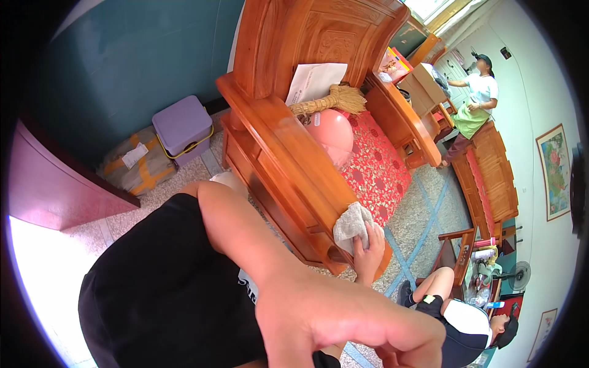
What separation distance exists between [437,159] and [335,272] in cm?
71.1

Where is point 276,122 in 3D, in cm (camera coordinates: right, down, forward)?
(-5.1, -16.8, 44.4)

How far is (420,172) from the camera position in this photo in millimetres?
1595

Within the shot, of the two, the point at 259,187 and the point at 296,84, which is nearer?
the point at 296,84

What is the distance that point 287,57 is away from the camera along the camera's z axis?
41.6cm

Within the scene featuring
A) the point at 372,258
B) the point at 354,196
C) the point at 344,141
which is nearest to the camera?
the point at 372,258

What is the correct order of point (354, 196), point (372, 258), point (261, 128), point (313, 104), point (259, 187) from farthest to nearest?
point (259, 187) → point (313, 104) → point (354, 196) → point (261, 128) → point (372, 258)

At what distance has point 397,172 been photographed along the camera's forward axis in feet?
2.743

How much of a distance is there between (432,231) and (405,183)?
105.1cm

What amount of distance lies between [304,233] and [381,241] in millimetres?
261

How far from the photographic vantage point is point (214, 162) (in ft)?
3.069

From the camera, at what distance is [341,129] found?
1.938ft

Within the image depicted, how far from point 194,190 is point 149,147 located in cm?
71.1

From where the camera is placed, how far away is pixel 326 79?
582 mm

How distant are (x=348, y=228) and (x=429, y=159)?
26.64 inches

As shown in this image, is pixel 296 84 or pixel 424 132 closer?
pixel 296 84

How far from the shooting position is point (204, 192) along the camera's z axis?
22.1cm

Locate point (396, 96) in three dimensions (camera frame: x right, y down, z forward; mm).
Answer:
(477, -451, 733)

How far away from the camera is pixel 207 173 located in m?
0.925

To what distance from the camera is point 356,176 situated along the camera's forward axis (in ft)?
2.418

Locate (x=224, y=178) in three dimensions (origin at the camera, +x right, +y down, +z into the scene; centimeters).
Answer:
(-21.4, -3.6, 52.9)

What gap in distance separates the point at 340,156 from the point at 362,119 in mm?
352
